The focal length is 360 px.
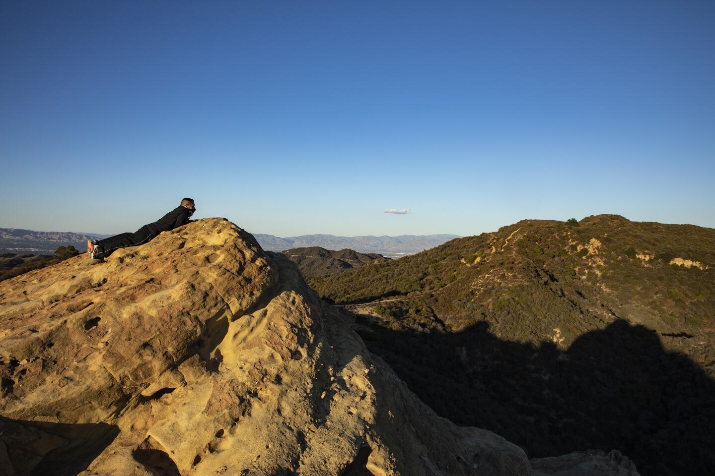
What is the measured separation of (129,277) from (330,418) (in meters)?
4.54

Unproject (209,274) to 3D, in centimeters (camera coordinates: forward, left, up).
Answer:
(656, 271, -67)

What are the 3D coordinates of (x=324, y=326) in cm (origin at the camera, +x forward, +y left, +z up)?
(858, 78, -213)

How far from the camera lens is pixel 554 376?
2375 cm

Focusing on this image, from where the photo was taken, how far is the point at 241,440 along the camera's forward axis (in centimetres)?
548

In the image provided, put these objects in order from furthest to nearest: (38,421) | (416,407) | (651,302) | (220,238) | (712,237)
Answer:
(712,237) → (651,302) → (416,407) → (220,238) → (38,421)

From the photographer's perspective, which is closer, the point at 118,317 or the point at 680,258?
the point at 118,317

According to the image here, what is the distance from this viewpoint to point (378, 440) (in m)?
6.65

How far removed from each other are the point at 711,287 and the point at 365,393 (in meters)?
32.2

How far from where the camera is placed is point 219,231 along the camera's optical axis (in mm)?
7676

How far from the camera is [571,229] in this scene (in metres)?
37.3

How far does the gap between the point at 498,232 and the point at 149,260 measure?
40005 millimetres

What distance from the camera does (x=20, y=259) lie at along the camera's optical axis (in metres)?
28.2

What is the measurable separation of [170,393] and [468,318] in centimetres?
2627

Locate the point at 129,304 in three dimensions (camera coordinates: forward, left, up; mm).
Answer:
(5984, 3813, -1110)

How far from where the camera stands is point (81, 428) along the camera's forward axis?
5.30 metres

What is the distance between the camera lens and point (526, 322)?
27.7 m

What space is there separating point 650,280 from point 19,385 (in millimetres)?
36485

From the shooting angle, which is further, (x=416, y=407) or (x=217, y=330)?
(x=416, y=407)

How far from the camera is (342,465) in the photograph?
590cm

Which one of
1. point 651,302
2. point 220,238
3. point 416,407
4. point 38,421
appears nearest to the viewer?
point 38,421

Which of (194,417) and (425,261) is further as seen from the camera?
(425,261)

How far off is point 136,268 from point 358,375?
486 cm
